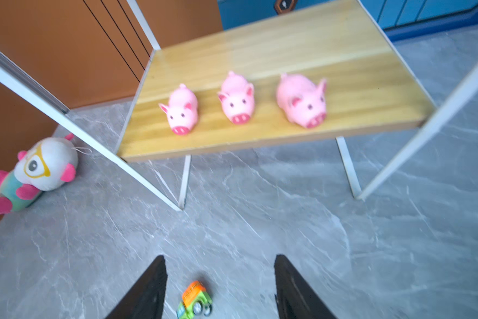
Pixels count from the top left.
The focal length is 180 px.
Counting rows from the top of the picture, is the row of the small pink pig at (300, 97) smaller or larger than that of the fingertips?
smaller
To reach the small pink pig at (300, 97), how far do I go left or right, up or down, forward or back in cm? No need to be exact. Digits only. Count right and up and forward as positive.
6, 7, 8
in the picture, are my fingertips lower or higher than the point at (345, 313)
higher
